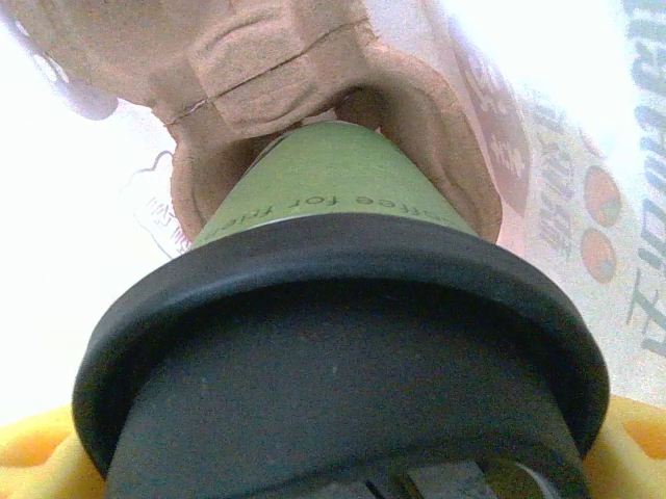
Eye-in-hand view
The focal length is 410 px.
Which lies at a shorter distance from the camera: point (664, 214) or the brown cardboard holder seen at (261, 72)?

the brown cardboard holder seen at (261, 72)

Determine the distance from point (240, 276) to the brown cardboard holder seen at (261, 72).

9.5cm

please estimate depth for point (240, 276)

5.4cm

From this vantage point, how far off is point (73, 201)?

19.5cm

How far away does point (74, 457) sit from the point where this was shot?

6.2cm

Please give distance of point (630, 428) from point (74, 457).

8.9cm

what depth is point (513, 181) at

20.1cm

